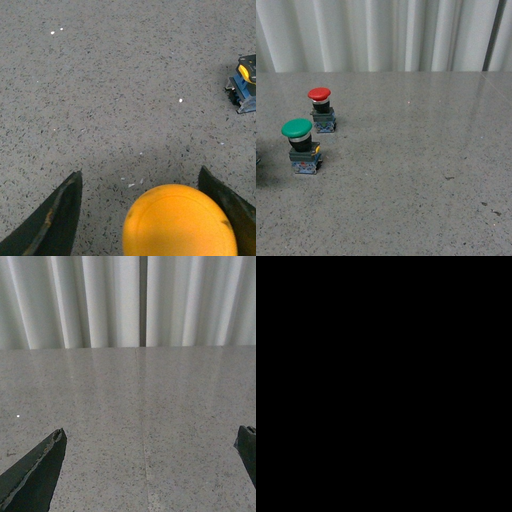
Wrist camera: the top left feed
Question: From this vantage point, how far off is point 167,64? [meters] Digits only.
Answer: 0.218

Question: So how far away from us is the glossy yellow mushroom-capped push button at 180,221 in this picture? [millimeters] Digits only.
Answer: 70

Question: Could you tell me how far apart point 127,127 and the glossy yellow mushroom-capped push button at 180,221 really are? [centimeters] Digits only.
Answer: 11.6

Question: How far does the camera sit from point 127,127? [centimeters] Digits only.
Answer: 18.1

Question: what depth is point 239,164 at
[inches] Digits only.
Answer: 6.3

